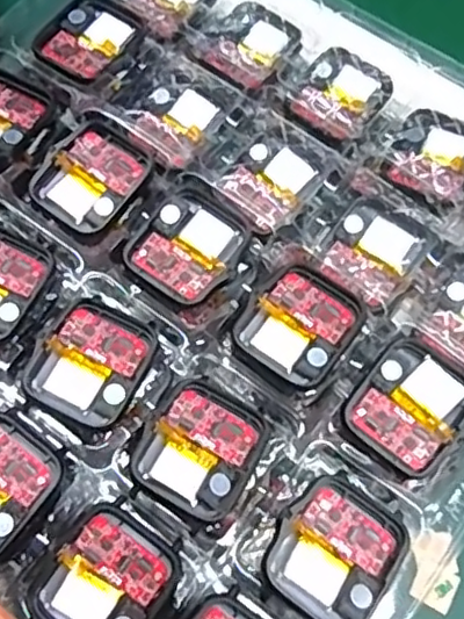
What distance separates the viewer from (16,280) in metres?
0.248

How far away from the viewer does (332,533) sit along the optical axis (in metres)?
0.222

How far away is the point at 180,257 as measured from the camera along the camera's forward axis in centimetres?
25.7

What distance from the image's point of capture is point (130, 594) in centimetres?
21.1

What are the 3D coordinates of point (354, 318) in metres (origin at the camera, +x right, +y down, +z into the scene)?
(0.044, 0.004, 0.254)

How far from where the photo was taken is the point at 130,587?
0.212 metres

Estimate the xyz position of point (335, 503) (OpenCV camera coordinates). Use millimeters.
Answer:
(33, 64, 225)

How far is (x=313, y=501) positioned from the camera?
0.734 ft

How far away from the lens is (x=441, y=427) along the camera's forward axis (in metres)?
0.244

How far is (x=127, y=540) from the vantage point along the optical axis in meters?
0.215

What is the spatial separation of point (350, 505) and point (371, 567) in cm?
2.0

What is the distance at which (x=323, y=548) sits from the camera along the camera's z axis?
22.1cm

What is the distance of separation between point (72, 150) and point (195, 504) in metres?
0.145

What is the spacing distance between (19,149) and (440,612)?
0.783 feet

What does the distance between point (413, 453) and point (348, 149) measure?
13.2 centimetres

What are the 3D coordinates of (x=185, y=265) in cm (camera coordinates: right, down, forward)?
(-1.8, -1.6, 25.6)

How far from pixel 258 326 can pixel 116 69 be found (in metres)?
0.129
